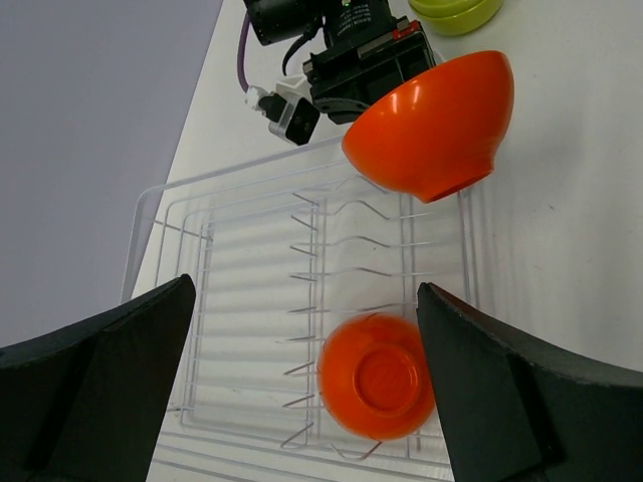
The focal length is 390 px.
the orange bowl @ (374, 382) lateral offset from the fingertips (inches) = 1.9 to the right
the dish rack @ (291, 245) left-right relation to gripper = left
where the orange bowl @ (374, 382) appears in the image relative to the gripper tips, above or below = below
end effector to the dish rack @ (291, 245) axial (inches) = 9.4
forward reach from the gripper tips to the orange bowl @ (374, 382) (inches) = 1.2
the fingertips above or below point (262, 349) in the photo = above
